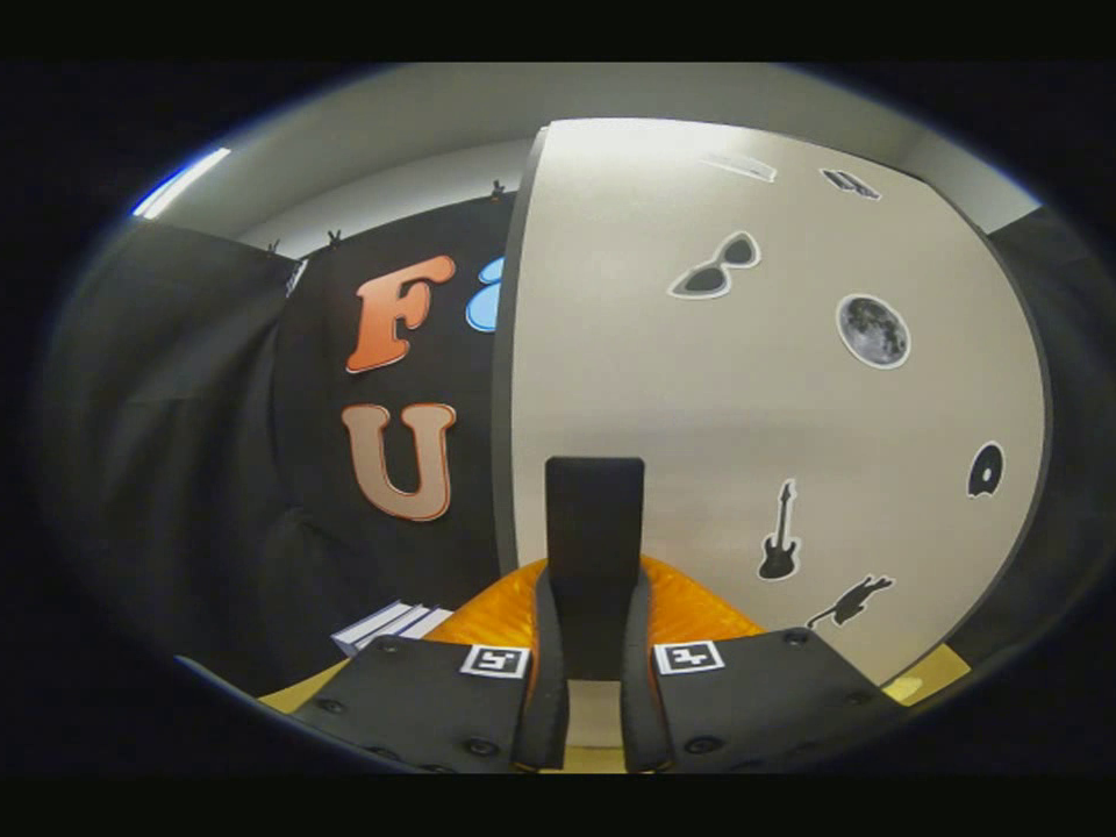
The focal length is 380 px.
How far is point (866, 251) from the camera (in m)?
0.155
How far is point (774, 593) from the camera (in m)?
0.169
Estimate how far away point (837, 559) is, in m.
0.164
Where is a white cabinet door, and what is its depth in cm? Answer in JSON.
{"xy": [768, 407], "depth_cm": 16.8}
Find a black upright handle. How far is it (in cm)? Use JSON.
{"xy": [594, 512], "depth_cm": 12.4}
